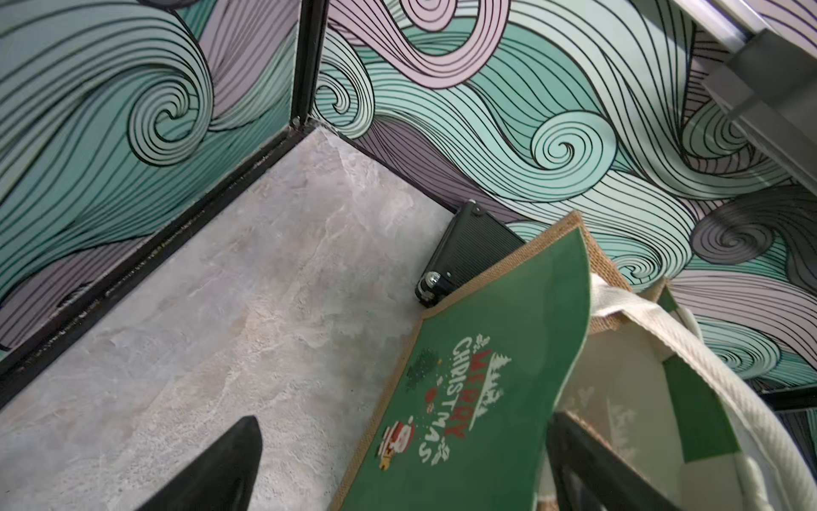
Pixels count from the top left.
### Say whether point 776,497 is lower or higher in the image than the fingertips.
lower

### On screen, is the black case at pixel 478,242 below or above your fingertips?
above

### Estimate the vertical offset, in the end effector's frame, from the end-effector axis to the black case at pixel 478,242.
96 millimetres down

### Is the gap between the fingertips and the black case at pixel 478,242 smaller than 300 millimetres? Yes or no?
no

